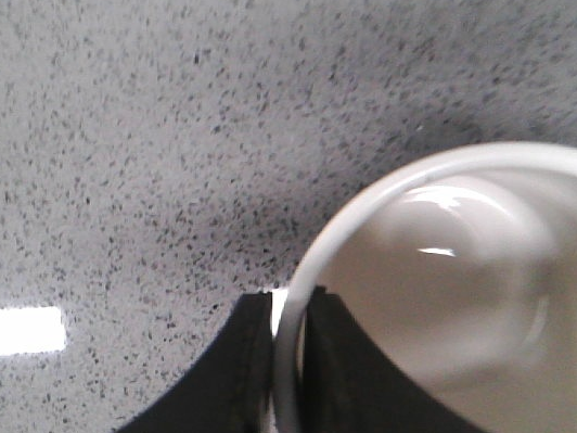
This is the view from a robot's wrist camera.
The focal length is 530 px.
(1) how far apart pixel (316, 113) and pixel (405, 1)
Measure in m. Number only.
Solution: 0.051
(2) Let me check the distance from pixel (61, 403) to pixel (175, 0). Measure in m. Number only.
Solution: 0.174
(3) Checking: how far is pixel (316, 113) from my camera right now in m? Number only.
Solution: 0.201
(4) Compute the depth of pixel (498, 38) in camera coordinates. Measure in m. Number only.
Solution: 0.186
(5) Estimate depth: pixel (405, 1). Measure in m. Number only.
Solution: 0.192
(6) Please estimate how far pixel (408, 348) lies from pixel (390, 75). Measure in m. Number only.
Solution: 0.098
